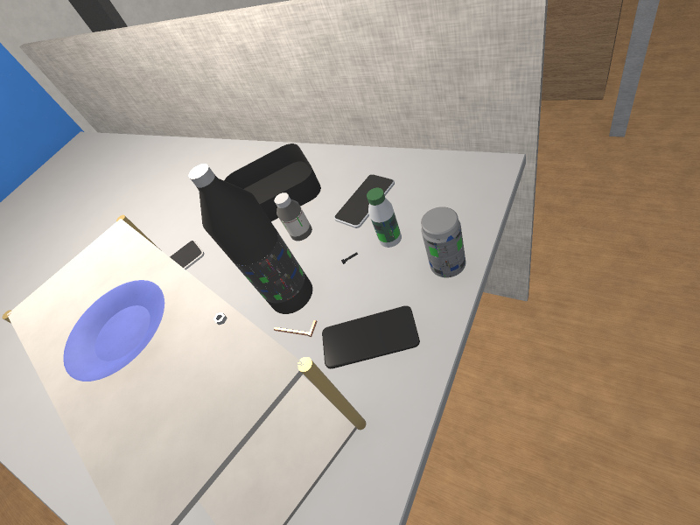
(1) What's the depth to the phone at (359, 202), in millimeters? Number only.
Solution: 869
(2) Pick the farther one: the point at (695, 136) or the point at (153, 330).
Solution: point at (695, 136)
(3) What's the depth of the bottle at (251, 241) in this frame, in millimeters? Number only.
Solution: 608
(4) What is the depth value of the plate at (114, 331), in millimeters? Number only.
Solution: 545
